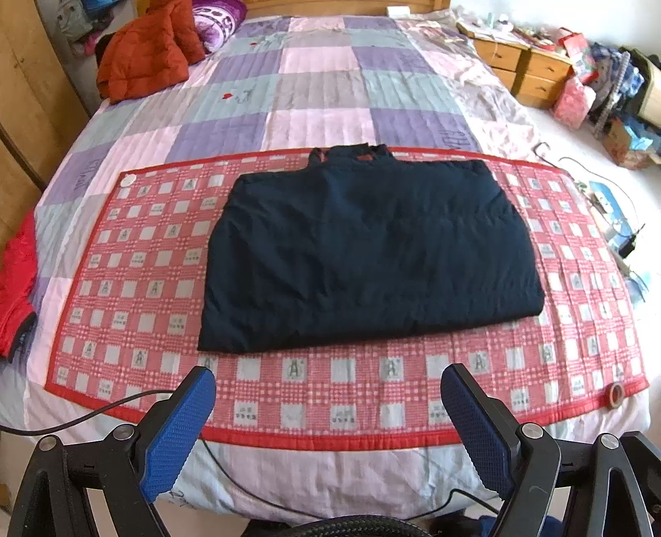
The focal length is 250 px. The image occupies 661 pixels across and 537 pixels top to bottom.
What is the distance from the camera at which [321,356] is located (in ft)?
1.407

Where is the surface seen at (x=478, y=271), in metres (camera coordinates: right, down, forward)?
(0.288, -0.002, 0.451)

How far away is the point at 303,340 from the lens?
43.6 cm

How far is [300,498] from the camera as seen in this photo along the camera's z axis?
312 millimetres

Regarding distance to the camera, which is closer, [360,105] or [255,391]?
[255,391]

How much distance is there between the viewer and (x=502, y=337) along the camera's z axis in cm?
40.5

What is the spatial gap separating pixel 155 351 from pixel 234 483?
0.964 feet

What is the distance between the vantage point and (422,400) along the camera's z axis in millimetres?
376

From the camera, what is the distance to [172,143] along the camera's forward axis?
2.322 feet

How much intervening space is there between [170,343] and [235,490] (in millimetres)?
304

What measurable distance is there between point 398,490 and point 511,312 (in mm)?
374

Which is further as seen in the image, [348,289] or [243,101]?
[243,101]

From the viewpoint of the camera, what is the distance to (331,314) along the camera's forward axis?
0.448 meters

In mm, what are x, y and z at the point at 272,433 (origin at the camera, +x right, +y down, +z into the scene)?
(-89, 259, 367)

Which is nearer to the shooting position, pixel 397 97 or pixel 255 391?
pixel 255 391

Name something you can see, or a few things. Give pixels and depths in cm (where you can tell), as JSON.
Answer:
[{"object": "bright red garment", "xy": [16, 284]}, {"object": "red checked mat", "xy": [123, 288], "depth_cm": 49.2}, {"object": "dark padded jacket", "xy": [368, 251], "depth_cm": 48.5}, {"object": "red-and-white checked mat", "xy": [136, 314], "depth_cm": 46.9}]

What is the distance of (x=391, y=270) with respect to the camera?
468 mm

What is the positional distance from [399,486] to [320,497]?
12.7 centimetres
